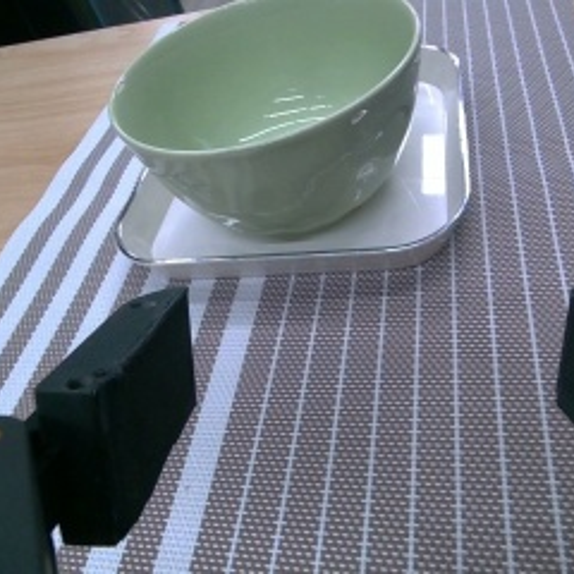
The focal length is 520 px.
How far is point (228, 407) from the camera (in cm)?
18.1
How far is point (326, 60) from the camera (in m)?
0.243
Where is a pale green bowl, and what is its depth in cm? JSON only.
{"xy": [261, 101], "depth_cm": 25.6}
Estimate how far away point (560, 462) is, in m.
0.147
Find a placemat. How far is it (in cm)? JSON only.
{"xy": [381, 453], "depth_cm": 15.9}
